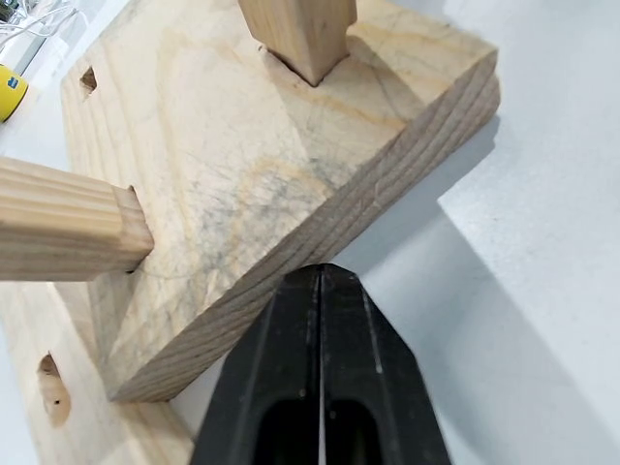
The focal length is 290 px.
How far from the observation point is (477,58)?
7.2 cm

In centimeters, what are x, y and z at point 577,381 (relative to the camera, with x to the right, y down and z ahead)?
(6.3, 3.1, 7.0)

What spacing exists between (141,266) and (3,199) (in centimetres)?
3.7

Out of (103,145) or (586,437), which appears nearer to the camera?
(586,437)

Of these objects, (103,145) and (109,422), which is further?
(103,145)

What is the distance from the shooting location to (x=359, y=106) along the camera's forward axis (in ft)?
0.258

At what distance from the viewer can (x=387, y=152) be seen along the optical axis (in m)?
0.076

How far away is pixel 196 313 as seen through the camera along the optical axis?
8.3 cm

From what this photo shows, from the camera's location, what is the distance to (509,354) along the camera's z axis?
7.6 cm

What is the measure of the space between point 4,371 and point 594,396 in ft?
0.861

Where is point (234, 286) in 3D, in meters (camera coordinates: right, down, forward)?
(-0.023, 0.009, 0.082)

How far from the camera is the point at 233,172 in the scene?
0.090 meters

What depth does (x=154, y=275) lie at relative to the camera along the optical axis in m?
0.093

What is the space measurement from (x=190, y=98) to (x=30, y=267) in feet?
0.250

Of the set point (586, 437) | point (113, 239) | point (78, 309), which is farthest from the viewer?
point (78, 309)

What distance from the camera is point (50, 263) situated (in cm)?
8.3

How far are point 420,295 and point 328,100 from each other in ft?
0.206

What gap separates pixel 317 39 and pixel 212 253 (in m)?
0.065

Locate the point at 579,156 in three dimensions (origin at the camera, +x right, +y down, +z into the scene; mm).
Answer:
(74, -27, 82)

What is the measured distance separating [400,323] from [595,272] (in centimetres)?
5.0

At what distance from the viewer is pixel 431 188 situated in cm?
9.7

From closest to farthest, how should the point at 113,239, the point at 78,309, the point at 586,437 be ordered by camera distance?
1. the point at 586,437
2. the point at 113,239
3. the point at 78,309

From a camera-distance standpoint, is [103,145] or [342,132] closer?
[342,132]
